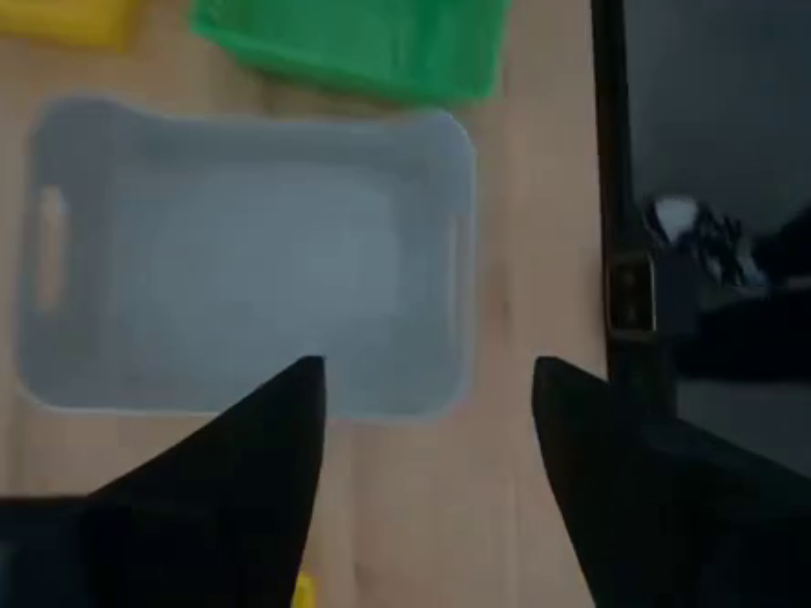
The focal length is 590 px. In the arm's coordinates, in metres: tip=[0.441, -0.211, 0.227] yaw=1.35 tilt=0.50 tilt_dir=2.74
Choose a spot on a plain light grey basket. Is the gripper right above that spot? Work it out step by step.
Plain light grey basket: pixel (247, 254)
Where the gripper would land: (365, 376)
Error right in the image ~ -0.068 m
Error up in the image ~ 0.068 m
Image right, in the arm's axes = (cos(yaw), sin(yaw)) = (cos(1.35), sin(1.35)) = (0.219, 0.976)
Image up, in the arm's axes = (-sin(yaw), cos(yaw)) = (-0.976, 0.219)
Move = error right * image right + error up * image up = -0.068 * (0.219, 0.976) + 0.068 * (-0.976, 0.219) = (-0.081, -0.051) m
Target = tip + move = (0.441, -0.211) + (-0.081, -0.051) = (0.360, -0.262) m
Distance to move = sqrt((-0.081)**2 + (-0.051)**2) = 0.096 m
Lined up (within 0.02 m)? 0.096 >= 0.02, so no
